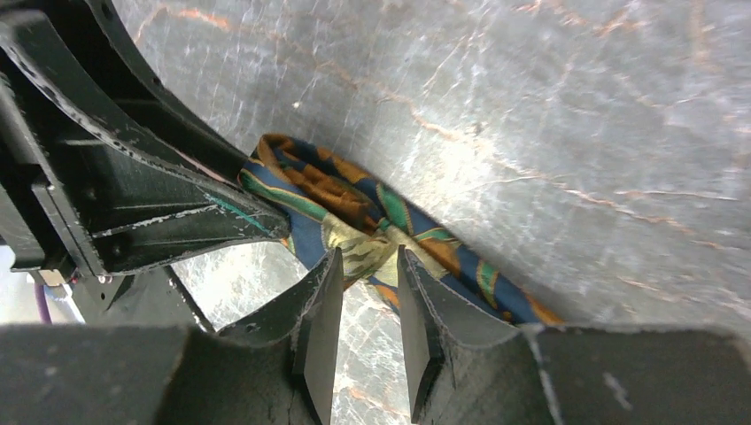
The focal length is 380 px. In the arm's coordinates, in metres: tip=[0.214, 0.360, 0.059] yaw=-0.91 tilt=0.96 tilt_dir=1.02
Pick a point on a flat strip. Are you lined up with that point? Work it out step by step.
Flat strip: at (460, 270)
Going straight down, the gripper lands at: (415, 245)
Error right in the image ≈ 0.025 m
Error up in the image ≈ -0.010 m
Image right, in the arm's axes = (cos(yaw), sin(yaw)) = (cos(-0.91), sin(-0.91)) = (0.614, -0.790)
Image up, in the arm's axes = (-sin(yaw), cos(yaw)) = (0.790, 0.614)
Move = error right * image right + error up * image up = 0.025 * (0.614, -0.790) + (-0.010) * (0.790, 0.614) = (0.007, -0.026) m
New position = tip + move = (0.214, 0.360) + (0.007, -0.026) = (0.221, 0.334) m
Distance to move = sqrt(0.007^2 + (-0.026)^2) = 0.027 m
Lined up (within 0.02 m)? 0.027 >= 0.02, so no
